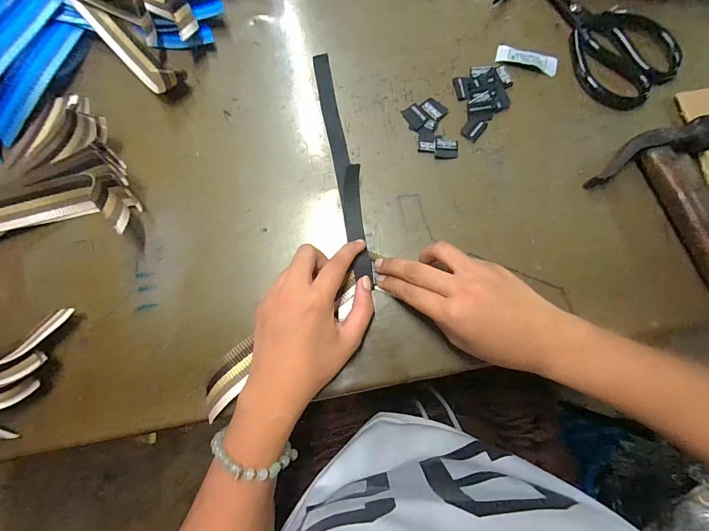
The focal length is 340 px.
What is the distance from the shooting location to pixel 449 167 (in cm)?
33.6

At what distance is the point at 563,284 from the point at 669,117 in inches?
8.37

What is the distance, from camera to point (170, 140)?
336mm

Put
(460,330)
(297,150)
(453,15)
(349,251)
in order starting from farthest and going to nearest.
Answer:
(453,15), (297,150), (349,251), (460,330)

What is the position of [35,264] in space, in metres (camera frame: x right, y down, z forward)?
(-0.291, -0.001, 0.313)

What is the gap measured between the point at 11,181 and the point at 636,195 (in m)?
0.59

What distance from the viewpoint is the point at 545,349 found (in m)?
0.24

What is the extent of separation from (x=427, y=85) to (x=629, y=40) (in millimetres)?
212

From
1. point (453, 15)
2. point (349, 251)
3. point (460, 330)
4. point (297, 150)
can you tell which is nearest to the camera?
point (460, 330)

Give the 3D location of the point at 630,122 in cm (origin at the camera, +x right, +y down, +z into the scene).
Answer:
(28.0, -14.5, 34.9)

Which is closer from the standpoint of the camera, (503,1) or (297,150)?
(297,150)

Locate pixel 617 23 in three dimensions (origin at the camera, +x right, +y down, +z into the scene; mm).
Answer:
(276, -254, 360)

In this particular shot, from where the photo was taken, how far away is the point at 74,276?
1.022 ft

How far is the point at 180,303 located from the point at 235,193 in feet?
0.37

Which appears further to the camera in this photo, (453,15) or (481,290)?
(453,15)

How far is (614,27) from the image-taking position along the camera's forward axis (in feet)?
1.18

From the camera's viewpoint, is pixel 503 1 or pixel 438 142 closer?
pixel 438 142

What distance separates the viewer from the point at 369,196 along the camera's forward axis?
0.33 m

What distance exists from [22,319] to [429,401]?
42.2cm

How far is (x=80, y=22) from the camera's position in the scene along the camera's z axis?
340mm

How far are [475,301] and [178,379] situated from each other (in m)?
0.26

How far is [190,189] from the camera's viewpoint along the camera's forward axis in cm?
32.6

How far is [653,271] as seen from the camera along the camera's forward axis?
316 millimetres
